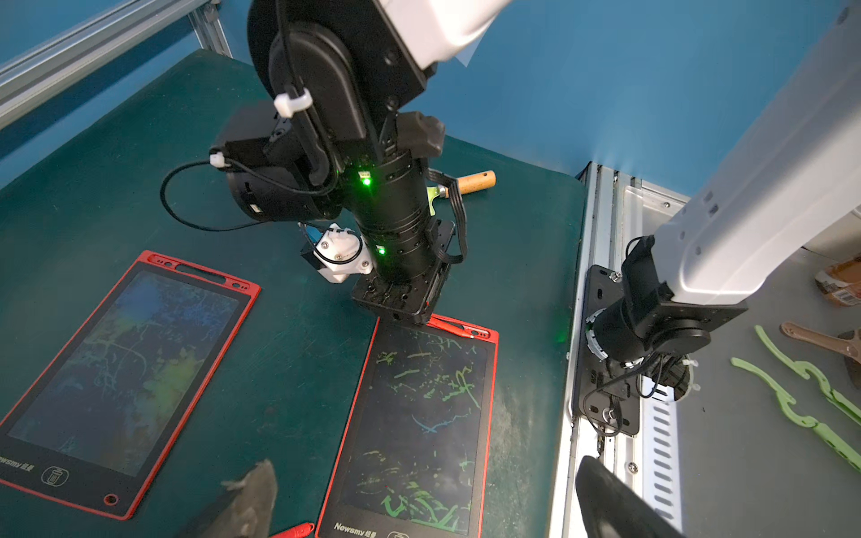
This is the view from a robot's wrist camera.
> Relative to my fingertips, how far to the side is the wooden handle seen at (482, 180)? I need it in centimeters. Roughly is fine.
right by 8 cm
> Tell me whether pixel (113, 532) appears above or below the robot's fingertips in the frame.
below
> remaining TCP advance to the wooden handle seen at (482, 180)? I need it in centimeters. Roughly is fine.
40 cm
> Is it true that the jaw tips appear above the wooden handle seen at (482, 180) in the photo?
no
